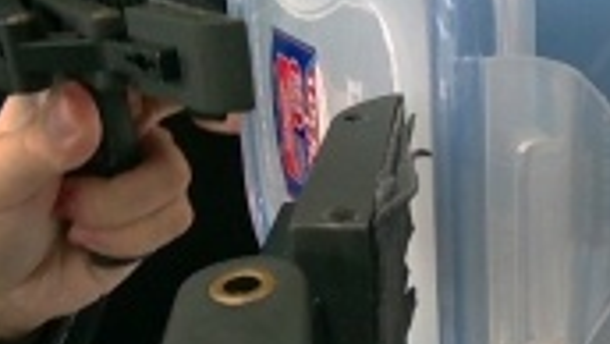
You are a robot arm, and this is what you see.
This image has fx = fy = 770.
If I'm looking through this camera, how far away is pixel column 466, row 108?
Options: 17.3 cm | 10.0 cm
10.0 cm
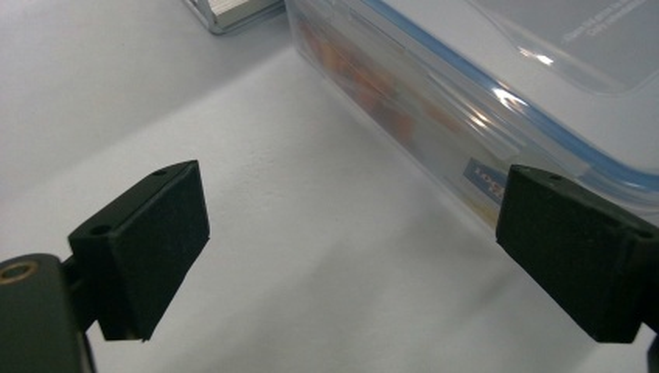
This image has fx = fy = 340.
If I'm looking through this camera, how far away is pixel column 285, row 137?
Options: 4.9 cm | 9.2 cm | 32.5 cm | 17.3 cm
17.3 cm
